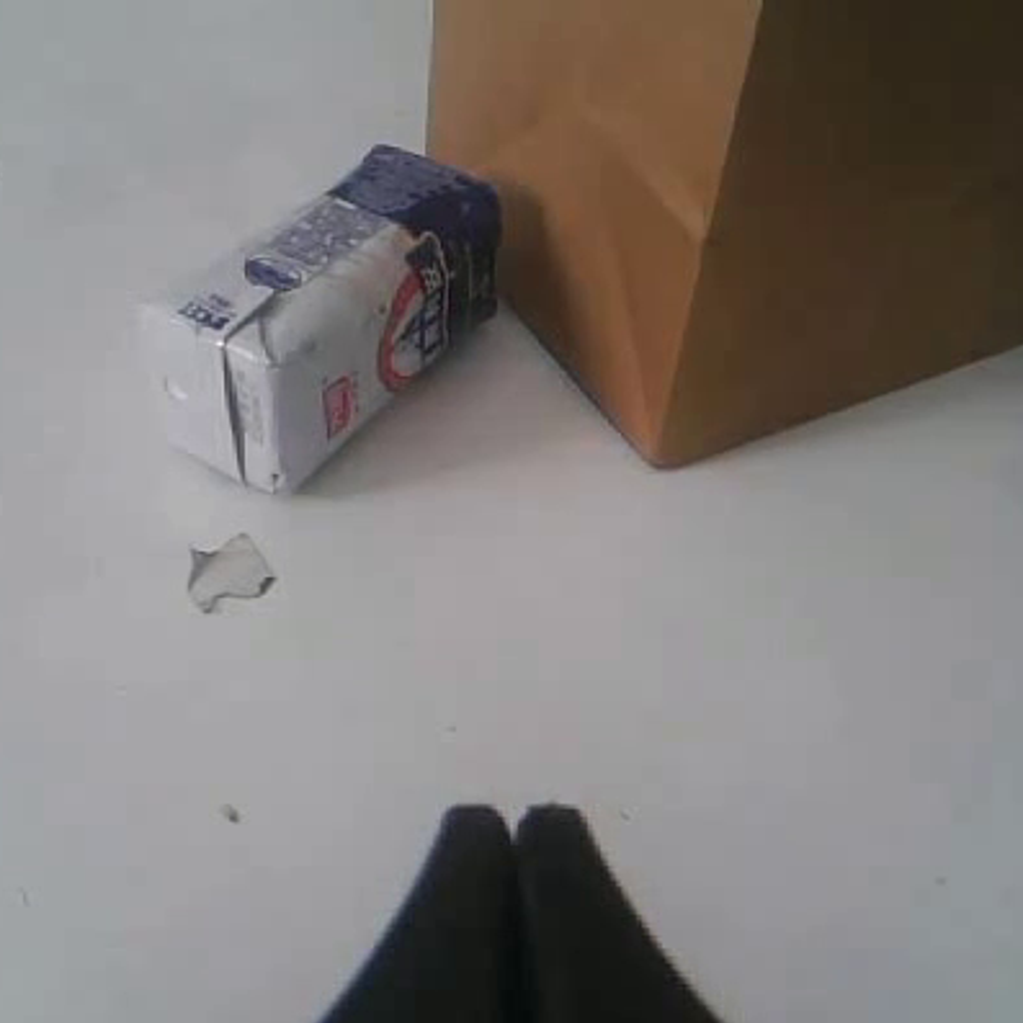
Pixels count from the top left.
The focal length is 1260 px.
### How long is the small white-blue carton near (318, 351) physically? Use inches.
4.3 inches

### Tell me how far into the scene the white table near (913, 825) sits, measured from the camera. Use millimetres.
272 millimetres

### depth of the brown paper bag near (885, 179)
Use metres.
0.304 metres

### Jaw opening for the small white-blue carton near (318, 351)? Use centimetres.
5.3 centimetres

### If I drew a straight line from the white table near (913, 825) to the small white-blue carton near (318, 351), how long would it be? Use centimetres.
17.3 centimetres

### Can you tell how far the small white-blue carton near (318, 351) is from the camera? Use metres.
0.306 metres

